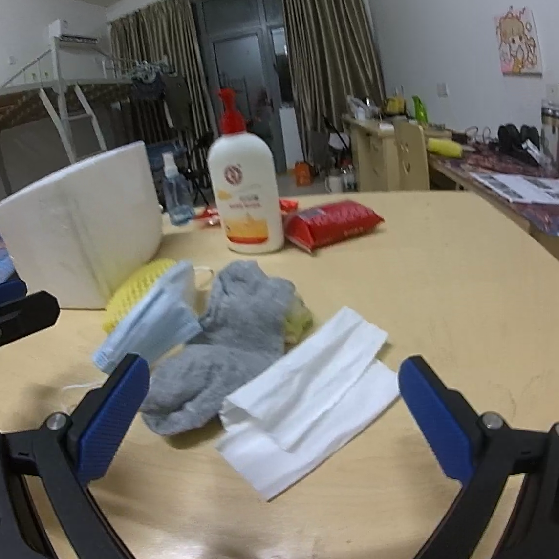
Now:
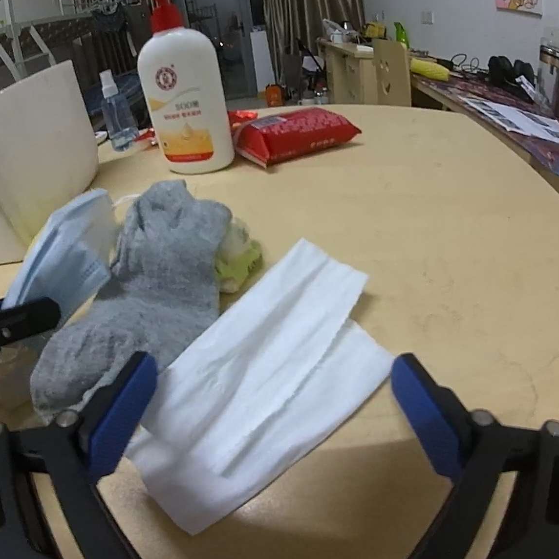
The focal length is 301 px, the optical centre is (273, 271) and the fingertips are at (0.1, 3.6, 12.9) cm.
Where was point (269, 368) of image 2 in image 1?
[323, 382]
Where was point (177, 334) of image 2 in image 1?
[257, 366]
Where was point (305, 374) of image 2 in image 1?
[347, 388]
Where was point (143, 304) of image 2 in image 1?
[226, 348]
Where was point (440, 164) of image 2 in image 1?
[448, 244]
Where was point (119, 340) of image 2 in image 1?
[217, 367]
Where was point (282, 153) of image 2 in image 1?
[322, 240]
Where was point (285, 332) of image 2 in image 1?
[334, 362]
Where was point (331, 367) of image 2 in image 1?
[363, 385]
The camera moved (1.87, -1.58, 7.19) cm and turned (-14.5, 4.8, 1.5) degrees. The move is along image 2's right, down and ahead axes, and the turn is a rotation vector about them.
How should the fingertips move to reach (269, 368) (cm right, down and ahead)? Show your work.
Match in image 1: (323, 382)
Lens distortion: too large to triangulate
Depth by eye ≈ 12.1 cm
Right of the camera ≈ -0.2 cm
Down from the camera ≈ 4.1 cm
Offset = (right, down, depth) - fingertips = (-0.2, 4.1, 12.1) - (0.1, 3.6, 12.9) = (-0.3, 0.5, -0.8) cm
Would closing now pinch that exact spot? yes
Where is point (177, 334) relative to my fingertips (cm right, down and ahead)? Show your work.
Match in image 1: (257, 366)
Lens distortion: too large to triangulate
Depth by eye ≈ 13.6 cm
Right of the camera ≈ -4.6 cm
Down from the camera ≈ 3.0 cm
Offset = (right, down, depth) - fingertips = (-4.6, 3.0, 13.6) - (0.1, 3.6, 12.9) = (-4.7, -0.6, 0.7) cm
Would closing now pinch that exact spot? maybe
